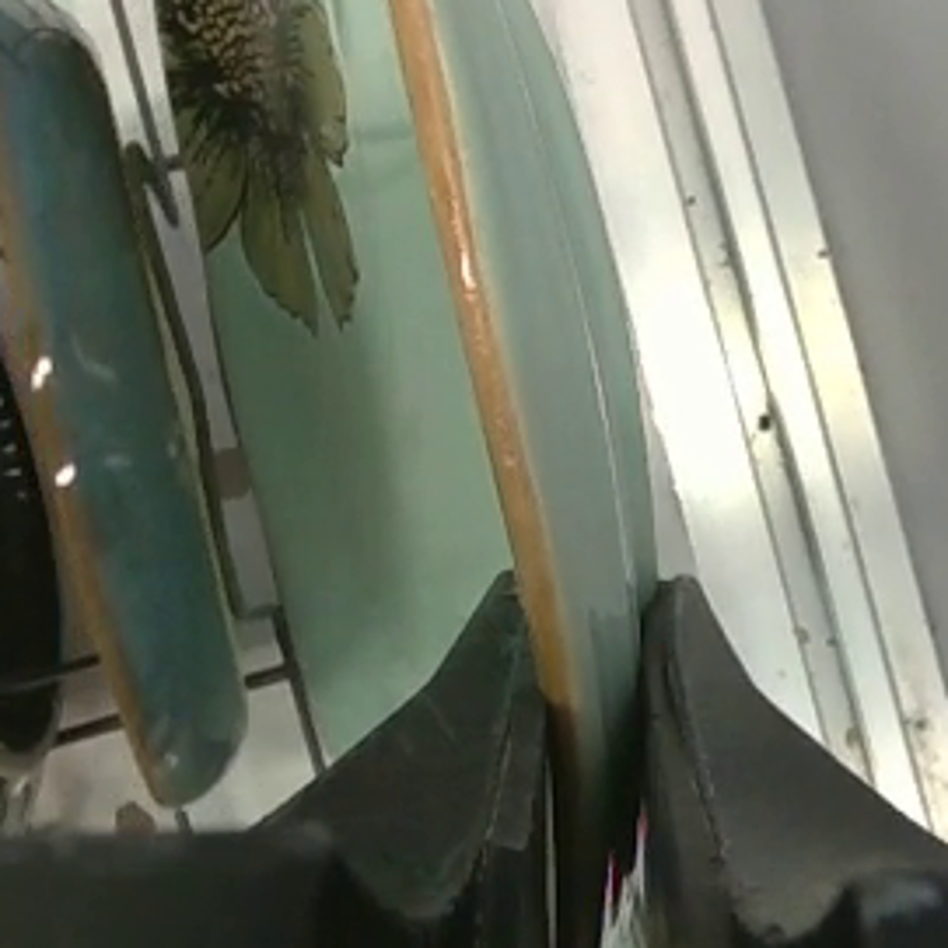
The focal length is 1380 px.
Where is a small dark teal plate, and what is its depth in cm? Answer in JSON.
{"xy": [113, 400], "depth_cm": 17.5}
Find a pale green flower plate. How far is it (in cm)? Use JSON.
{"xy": [362, 113], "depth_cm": 19.4}
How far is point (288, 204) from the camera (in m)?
0.230
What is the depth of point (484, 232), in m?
0.105
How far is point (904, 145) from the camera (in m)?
0.288
